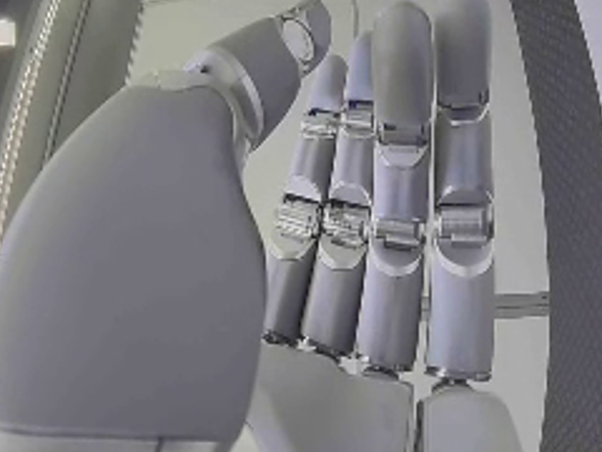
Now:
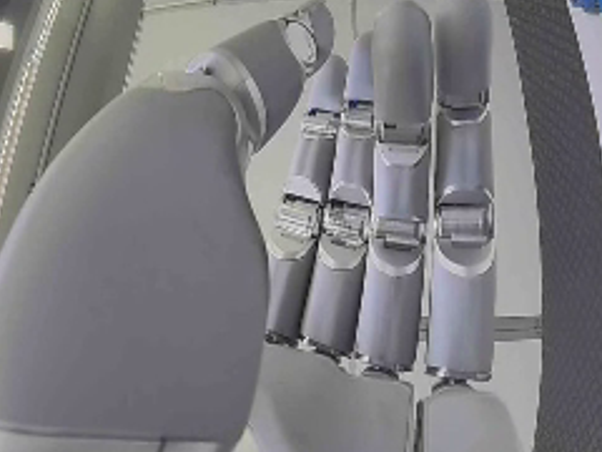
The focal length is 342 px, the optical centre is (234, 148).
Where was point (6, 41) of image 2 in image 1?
[7, 38]
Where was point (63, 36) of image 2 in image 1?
[64, 32]
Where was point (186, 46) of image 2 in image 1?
[185, 41]
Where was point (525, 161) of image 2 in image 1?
[528, 138]
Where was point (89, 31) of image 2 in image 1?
[89, 26]
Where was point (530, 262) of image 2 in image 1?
[535, 238]
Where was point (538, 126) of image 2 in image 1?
[539, 94]
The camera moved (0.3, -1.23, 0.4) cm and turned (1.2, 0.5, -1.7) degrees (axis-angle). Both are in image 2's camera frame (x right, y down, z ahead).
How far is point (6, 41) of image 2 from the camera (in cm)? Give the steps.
Same point in image 1: (7, 38)
Lens distortion: too large to triangulate
Depth: about 116.9 cm
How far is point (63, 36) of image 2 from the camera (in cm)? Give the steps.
Same point in image 1: (64, 32)
Lens distortion: too large to triangulate
Depth: about 176.1 cm
